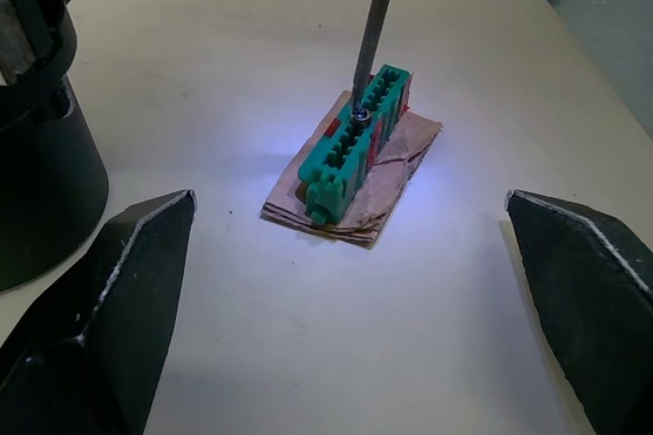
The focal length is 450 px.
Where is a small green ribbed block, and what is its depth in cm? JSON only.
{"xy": [335, 167], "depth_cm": 10.2}
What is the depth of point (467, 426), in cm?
8.0
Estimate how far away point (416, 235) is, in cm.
10.7
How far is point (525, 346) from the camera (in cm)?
9.0
